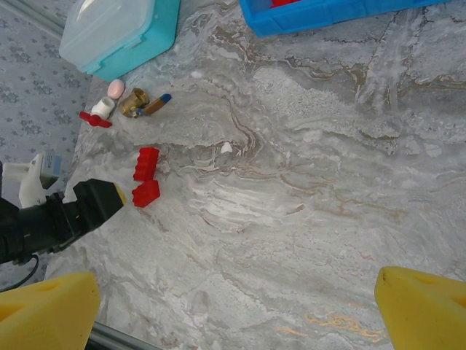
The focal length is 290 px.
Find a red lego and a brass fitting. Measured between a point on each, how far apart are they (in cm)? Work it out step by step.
Red lego: at (146, 193), depth ≈ 48.7 cm
Brass fitting: at (138, 98), depth ≈ 56.9 cm
Gap in the image plane ≈ 19.0 cm
Depth gap = 56.9 − 48.7 = 8.2 cm
Distance = √(gap in the image plane² + depth gap²) = √(19.0² + 8.2²) = 20.7 cm
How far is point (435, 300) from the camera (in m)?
0.067
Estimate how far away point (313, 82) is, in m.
0.365
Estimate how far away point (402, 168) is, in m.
0.278
